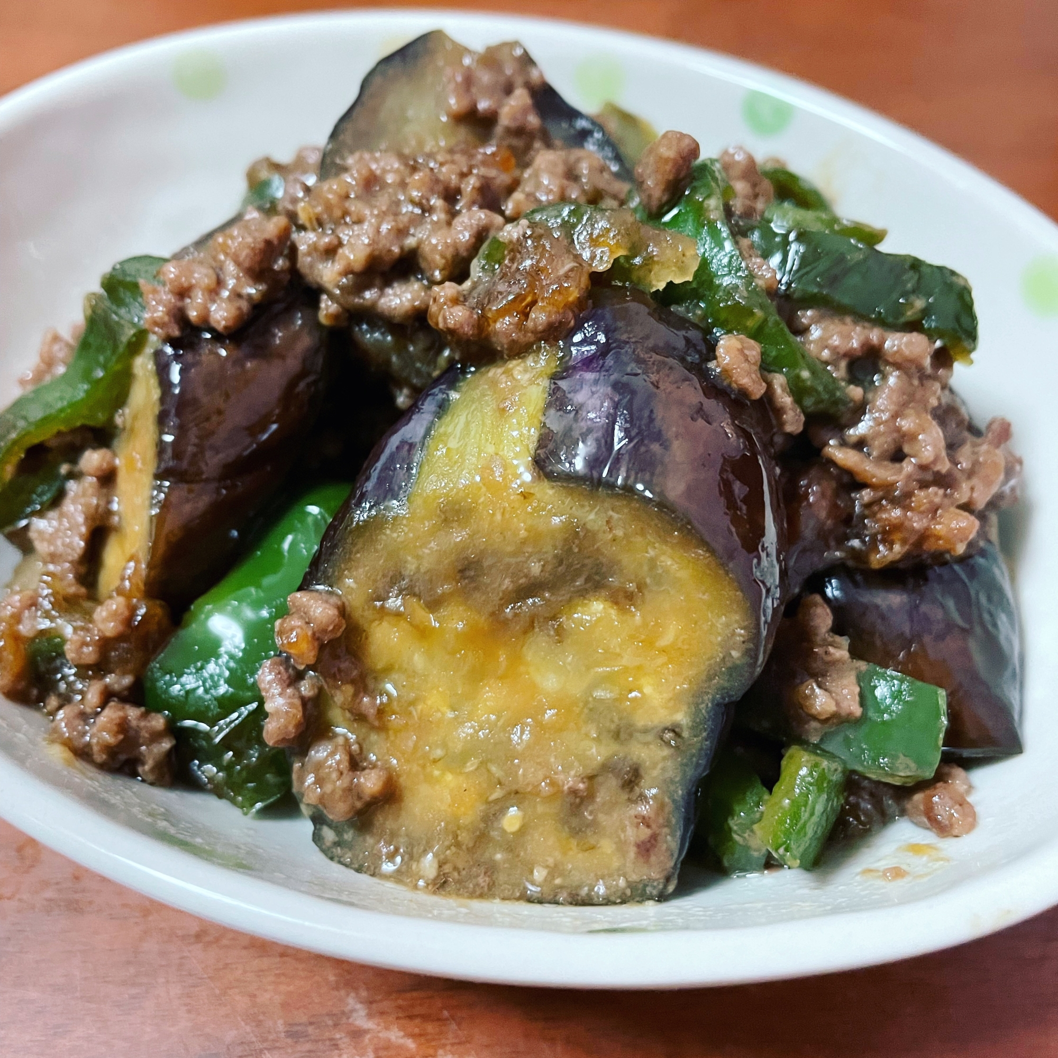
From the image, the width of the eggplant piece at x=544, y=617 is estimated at 0.041 meters.
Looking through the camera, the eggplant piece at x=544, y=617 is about 0.122 meters away.
